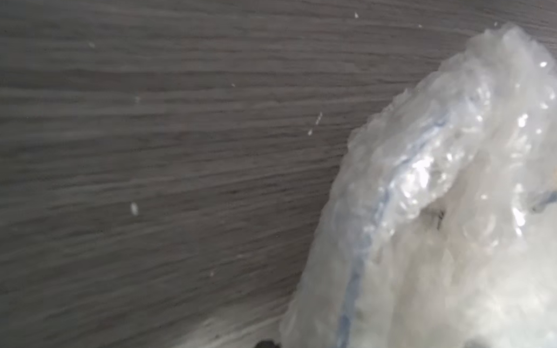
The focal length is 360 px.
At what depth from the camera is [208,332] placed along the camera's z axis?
0.115 meters

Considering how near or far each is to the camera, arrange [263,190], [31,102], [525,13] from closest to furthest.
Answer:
1. [31,102]
2. [263,190]
3. [525,13]

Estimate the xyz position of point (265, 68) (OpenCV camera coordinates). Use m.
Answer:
(-0.003, -0.031, 0.115)

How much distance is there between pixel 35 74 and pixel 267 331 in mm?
90

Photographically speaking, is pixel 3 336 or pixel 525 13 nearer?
pixel 3 336

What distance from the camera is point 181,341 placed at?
112 mm

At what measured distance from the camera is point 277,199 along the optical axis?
0.120 m

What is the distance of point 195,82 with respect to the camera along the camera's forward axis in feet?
0.353

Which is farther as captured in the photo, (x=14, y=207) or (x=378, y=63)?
(x=378, y=63)

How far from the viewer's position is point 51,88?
0.314 ft

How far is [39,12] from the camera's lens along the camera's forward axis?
0.094 meters

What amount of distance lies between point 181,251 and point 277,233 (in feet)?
0.095

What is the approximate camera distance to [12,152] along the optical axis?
0.310 ft

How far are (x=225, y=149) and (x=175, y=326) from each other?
4.8 cm

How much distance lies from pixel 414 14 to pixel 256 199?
0.094 meters

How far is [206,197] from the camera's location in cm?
11.2

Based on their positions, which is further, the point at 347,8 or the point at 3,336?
the point at 347,8

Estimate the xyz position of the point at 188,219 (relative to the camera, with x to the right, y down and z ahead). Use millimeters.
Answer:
(-24, 12, 110)

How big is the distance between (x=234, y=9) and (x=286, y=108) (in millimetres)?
31

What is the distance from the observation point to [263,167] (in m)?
0.118

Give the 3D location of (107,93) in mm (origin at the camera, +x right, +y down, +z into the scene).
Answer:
(-40, -19, 100)

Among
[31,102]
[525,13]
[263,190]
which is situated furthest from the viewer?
[525,13]
